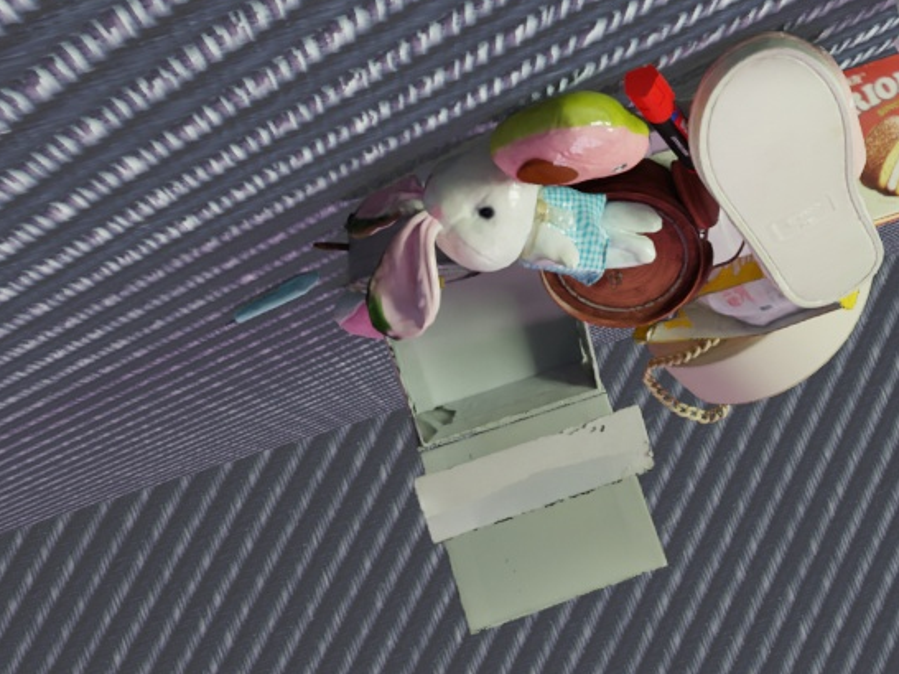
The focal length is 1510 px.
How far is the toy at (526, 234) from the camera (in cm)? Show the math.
Endpoints: (341, 318), (661, 216)
Actual size: about 21.7 cm
Apparent size = sqrt((661 - 341)^2 + (318 - 216)^2) = 336 px
Distance from the camera = focal length * actual size / apparent size = 1510 * 21.7 / 336 = 97.5 cm
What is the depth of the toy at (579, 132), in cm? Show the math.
Endpoints: (492, 160), (647, 124)
Actual size: about 9.6 cm
Apparent size = sqrt((647 - 492)^2 + (160 - 124)^2) = 159 px
Distance from the camera = focal length * actual size / apparent size = 1510 * 9.6 / 159 = 91.2 cm
